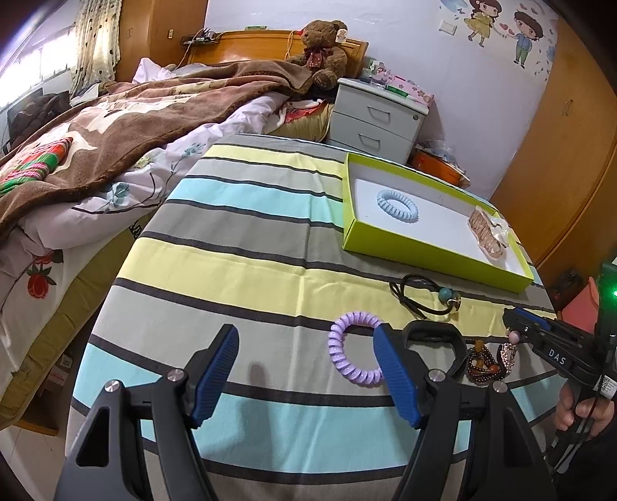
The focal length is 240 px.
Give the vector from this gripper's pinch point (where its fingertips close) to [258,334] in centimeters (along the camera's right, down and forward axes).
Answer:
(-2.9, 0.9, 1.6)

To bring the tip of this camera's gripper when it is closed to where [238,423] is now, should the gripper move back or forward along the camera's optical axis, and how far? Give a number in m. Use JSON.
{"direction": "back", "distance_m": 0.022}

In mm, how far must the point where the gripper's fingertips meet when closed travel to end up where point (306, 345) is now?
24

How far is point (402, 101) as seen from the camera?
2.403 feet

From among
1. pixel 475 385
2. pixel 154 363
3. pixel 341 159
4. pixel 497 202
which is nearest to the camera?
pixel 154 363

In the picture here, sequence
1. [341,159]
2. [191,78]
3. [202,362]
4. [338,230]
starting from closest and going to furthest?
[202,362] → [338,230] → [341,159] → [191,78]

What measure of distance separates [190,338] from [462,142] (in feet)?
5.096

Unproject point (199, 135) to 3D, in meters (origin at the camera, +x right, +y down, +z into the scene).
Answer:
(-0.234, -0.289, 0.429)

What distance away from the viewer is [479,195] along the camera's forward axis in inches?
46.38

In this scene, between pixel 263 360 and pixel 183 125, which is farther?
pixel 183 125

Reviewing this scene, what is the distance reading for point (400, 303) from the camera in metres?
0.182

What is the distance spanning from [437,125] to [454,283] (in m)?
1.326

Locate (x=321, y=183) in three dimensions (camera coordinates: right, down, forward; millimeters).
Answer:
(19, -97, 268)

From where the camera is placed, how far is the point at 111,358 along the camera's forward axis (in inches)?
4.28

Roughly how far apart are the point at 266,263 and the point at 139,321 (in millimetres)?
107

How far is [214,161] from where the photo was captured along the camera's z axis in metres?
0.272

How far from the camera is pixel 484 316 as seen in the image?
0.625 feet

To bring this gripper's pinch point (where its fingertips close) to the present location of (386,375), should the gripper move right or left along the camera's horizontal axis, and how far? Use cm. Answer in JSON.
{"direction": "right", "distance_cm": 3.6}

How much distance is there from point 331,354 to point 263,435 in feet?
0.217

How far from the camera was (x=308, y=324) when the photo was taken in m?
0.157

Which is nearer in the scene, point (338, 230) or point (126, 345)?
point (126, 345)

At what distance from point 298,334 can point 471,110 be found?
1.518 meters

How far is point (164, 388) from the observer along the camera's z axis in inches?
2.48

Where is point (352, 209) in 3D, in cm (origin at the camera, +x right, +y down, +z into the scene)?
(4.0, -4.7, 19.4)

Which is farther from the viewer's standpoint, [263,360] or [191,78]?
[191,78]

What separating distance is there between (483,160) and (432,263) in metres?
1.410

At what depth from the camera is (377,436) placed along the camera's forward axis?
0.114 m
